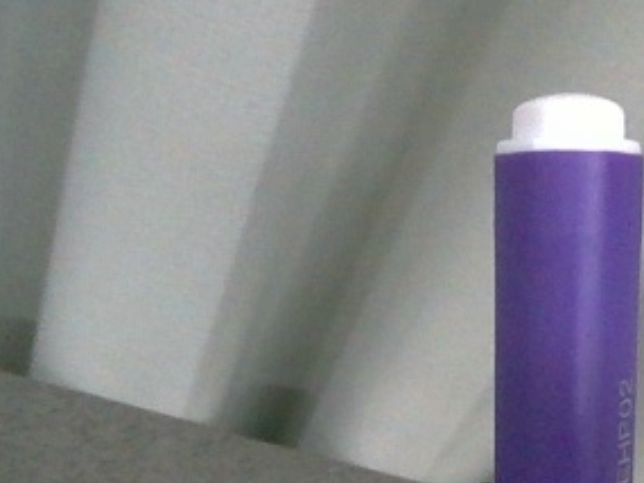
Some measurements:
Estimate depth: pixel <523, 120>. 3.6 in
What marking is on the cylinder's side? Faint, light lettering runs vertically up its side, ending in "02".
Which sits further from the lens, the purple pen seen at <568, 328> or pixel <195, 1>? Pixel <195, 1>
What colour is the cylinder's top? White
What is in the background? Pale, draped folds like a curtain hang behind a grey surface.
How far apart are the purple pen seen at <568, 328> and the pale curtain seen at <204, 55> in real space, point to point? 10.6 in
